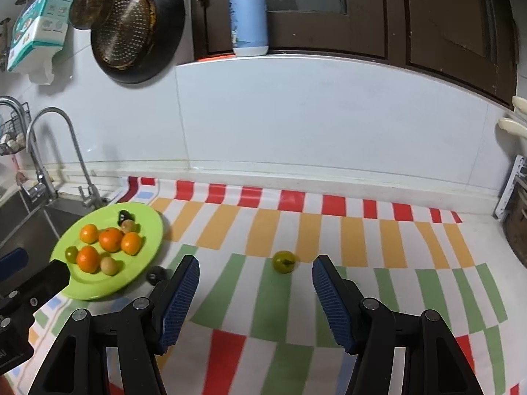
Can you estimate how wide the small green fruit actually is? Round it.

0.03 m

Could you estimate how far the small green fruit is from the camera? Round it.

0.26 m

